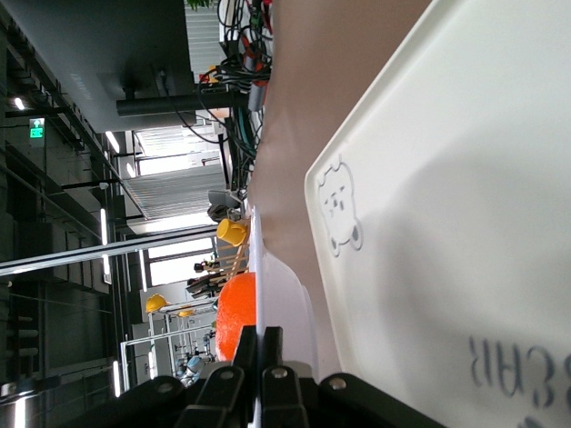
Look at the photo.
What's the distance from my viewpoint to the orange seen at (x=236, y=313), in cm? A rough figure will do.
23
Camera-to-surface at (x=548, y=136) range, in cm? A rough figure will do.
14
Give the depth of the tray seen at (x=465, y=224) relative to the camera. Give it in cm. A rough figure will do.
20
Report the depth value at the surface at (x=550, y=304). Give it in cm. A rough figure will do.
15
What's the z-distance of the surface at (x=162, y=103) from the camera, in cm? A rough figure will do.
87
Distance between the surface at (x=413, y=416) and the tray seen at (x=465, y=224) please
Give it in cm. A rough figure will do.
14
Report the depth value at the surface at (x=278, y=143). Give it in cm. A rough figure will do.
64
